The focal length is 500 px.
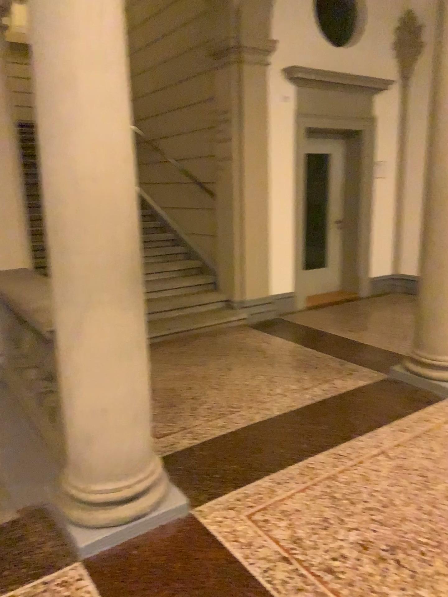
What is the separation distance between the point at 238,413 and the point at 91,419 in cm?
143

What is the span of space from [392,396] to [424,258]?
1034 mm

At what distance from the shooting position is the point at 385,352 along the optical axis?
4289 mm

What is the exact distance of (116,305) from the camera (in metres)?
2.07

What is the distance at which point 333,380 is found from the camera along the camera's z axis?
3.87m

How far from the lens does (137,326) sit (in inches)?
85.5

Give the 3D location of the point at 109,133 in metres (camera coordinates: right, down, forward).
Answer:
(-0.45, -0.63, 1.95)

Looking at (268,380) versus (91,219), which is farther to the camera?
(268,380)

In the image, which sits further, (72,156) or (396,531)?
(396,531)

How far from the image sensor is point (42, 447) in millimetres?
2891

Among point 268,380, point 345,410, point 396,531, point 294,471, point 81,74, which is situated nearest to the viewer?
point 81,74

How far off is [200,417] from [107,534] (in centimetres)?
124

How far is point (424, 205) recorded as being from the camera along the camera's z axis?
359cm

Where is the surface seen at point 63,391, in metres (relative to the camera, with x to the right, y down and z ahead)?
(-0.68, 0.42, 2.10)

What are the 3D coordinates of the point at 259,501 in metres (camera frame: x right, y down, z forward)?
(0.17, 1.00, 2.37)

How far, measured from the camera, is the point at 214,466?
106 inches

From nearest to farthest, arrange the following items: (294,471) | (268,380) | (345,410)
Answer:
1. (294,471)
2. (345,410)
3. (268,380)

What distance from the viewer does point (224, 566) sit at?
1.98 meters

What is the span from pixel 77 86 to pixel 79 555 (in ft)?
6.19

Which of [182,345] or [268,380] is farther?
[182,345]

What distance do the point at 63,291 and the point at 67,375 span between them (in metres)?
0.36

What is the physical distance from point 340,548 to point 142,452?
942mm

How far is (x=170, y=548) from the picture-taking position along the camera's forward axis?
2096 mm
